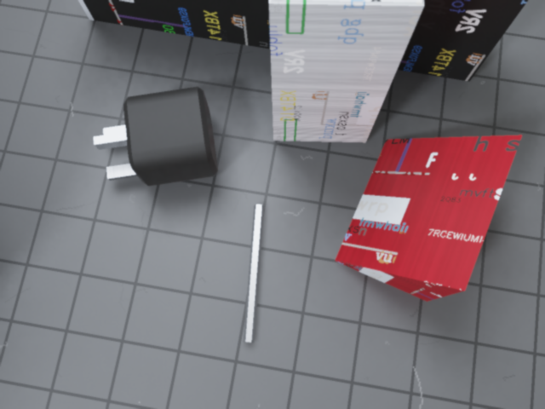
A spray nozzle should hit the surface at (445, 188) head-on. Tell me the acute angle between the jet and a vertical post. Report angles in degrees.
50 degrees.
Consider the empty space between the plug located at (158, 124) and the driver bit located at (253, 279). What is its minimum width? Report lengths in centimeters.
2.6 centimetres.
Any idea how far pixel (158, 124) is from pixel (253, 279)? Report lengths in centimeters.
9.1 centimetres.
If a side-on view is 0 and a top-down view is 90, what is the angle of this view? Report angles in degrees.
76 degrees.
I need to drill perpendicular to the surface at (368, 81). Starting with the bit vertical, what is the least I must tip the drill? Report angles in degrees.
90 degrees.
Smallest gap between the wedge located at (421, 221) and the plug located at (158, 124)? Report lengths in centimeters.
7.6 centimetres.
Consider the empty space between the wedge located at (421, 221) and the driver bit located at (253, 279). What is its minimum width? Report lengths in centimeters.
3.9 centimetres.
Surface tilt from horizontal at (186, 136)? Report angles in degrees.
0 degrees.
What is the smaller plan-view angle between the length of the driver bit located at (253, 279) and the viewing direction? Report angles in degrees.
7 degrees.
